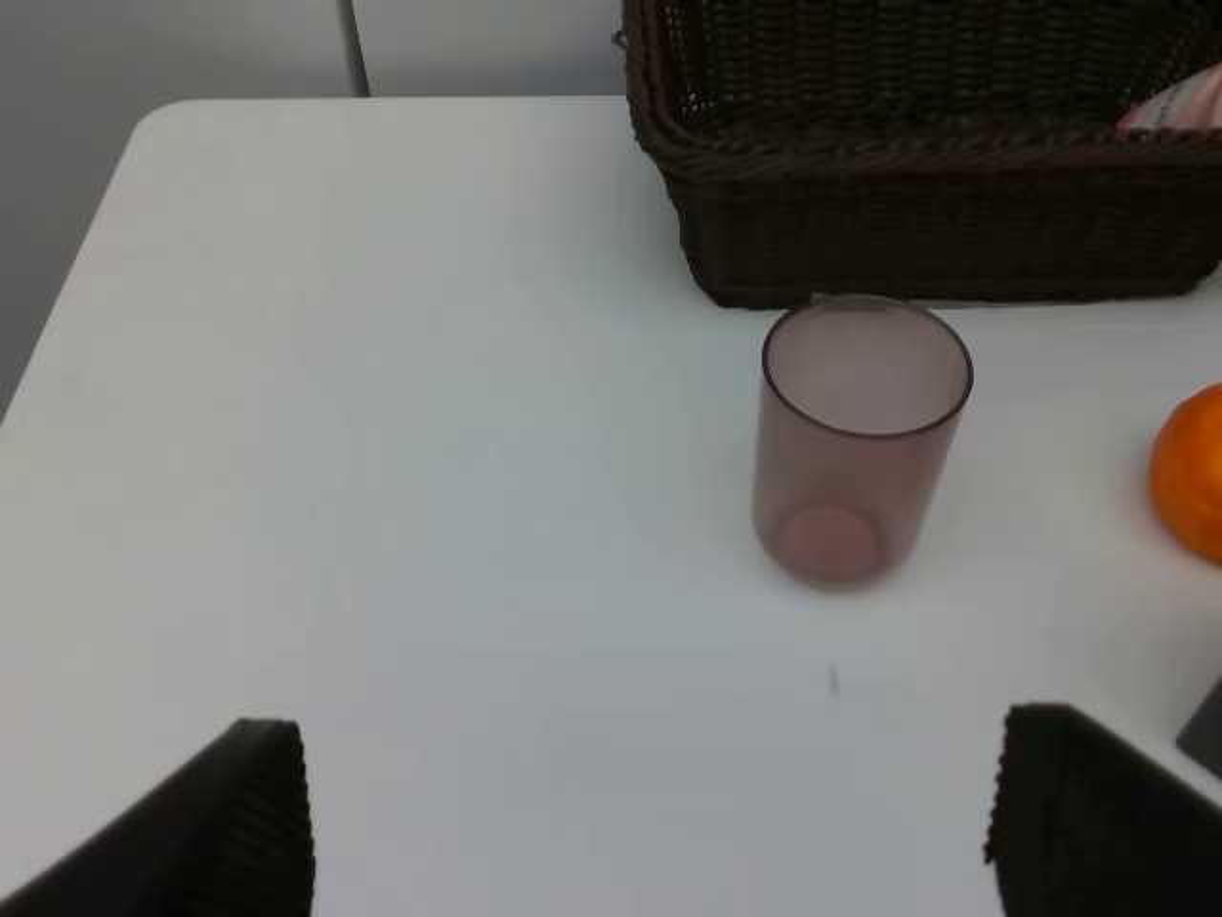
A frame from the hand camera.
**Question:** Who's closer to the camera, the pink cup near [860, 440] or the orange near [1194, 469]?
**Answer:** The pink cup sits closer.

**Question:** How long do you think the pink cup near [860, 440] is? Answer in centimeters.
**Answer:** Maybe 10.8 centimeters.

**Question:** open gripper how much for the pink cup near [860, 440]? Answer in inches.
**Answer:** 2.5 inches wide.

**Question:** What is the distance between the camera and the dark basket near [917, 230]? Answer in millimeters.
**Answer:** It's about 492 millimeters away.

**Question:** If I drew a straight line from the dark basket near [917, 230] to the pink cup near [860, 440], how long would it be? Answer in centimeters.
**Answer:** Roughly 16.6 centimeters.

